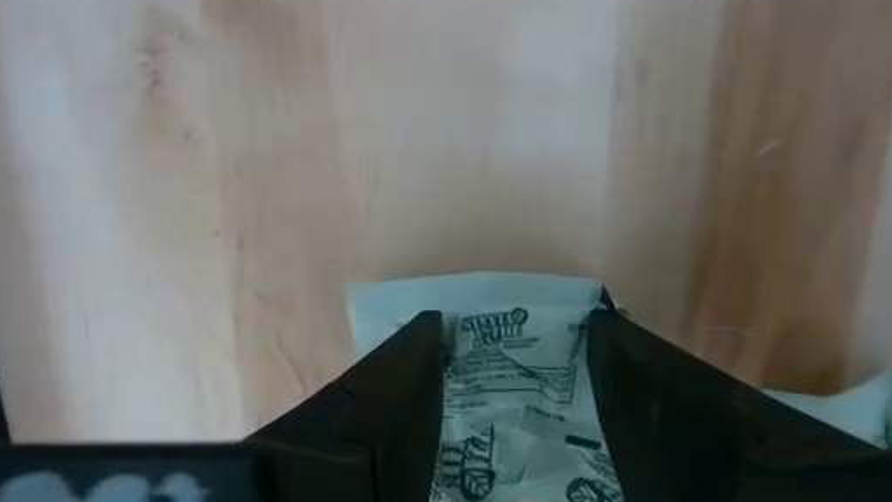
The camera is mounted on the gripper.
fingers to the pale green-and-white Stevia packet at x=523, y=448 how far About 0.9 inches from the pale green-and-white Stevia packet at x=523, y=448.
